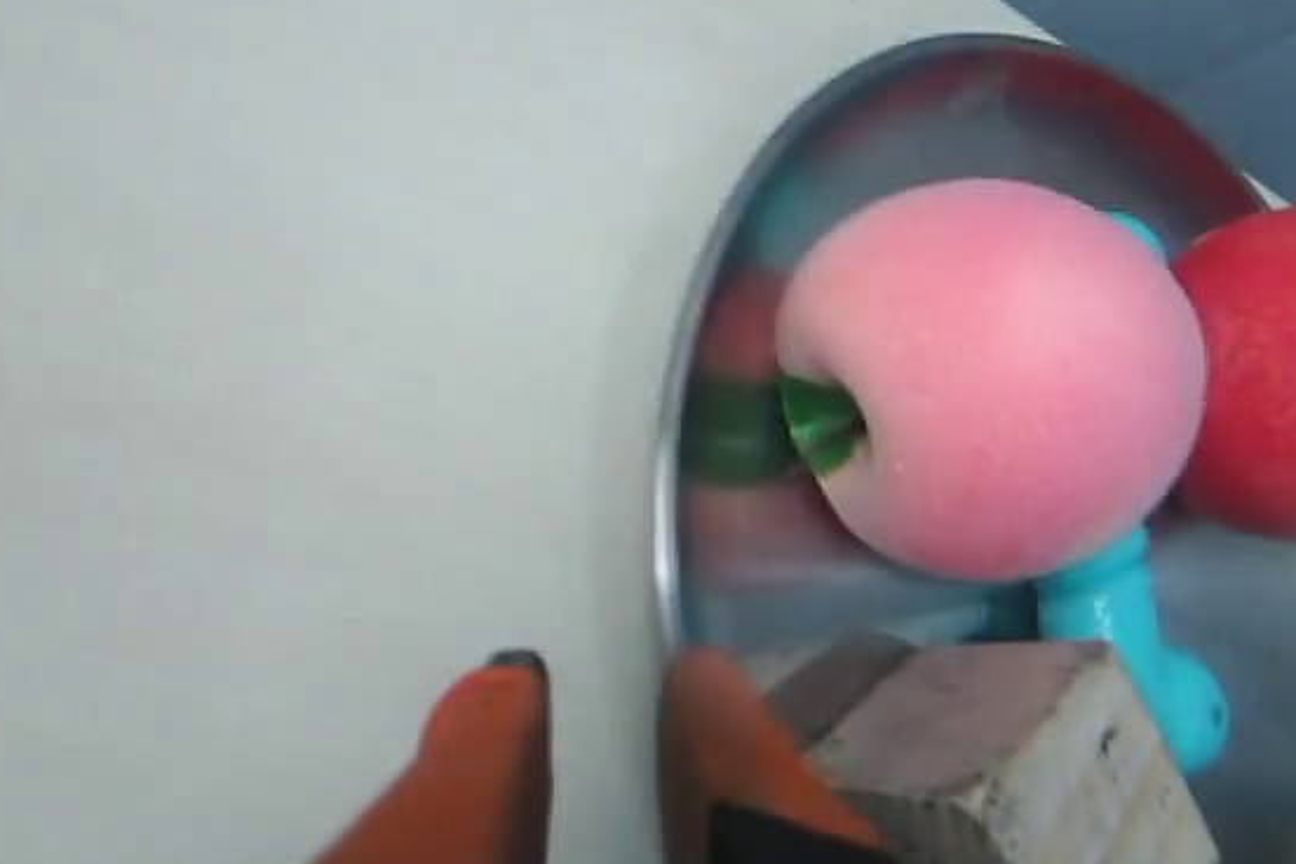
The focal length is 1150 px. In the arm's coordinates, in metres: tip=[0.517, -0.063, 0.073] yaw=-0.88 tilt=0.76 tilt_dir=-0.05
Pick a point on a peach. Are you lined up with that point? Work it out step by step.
Peach: pixel (994, 353)
Spot straight below the gripper: (327, 691)
Gap right in the picture ≈ 0.100 m
Gap up in the picture ≈ 0.059 m
Picture right, in the arm's axes = (cos(yaw), sin(yaw)) = (cos(-0.88), sin(-0.88)) = (0.637, -0.771)
Picture up, in the arm's axes = (-sin(yaw), cos(yaw)) = (0.771, 0.637)
Move = gap right × picture right + gap up × picture up = 0.100 × (0.637, -0.771) + 0.059 × (0.771, 0.637) = (0.109, -0.040) m
Goal = tip + move = (0.517, -0.063) + (0.109, -0.040) = (0.626, -0.103) m
Length of the move = √(0.109² + (-0.040)²) = 0.116 m
Lined up (within 0.02 m)? 0.116 ≥ 0.02, so no
